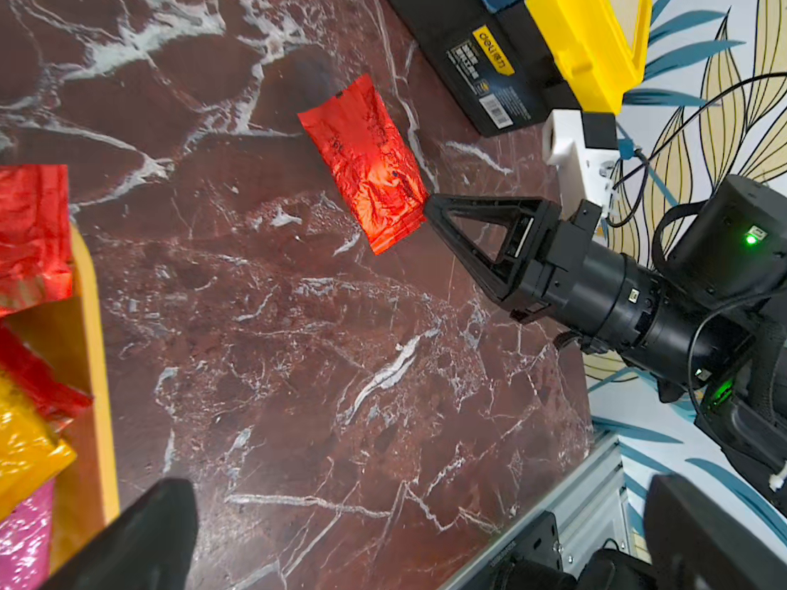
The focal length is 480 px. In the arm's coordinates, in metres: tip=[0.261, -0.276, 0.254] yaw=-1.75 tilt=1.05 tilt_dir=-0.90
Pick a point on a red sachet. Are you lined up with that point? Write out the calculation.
Red sachet: pixel (356, 136)
Going straight down, the gripper lands at: (115, 417)
Offset right in the image ~ 0.116 m
Offset up in the image ~ 0.154 m
Image right, in the arm's axes = (cos(yaw), sin(yaw)) = (cos(-1.75), sin(-1.75)) = (-0.178, -0.984)
Image up, in the arm's axes = (-sin(yaw), cos(yaw)) = (0.984, -0.178)
Move = offset right * image right + offset up * image up = 0.116 * (-0.178, -0.984) + 0.154 * (0.984, -0.178) = (0.131, -0.142) m
Goal = tip + move = (0.261, -0.276) + (0.131, -0.142) = (0.392, -0.418) m
Length of the move = sqrt(0.131**2 + (-0.142)**2) = 0.193 m
Lined up (within 0.02 m)? 0.193 >= 0.02, so no
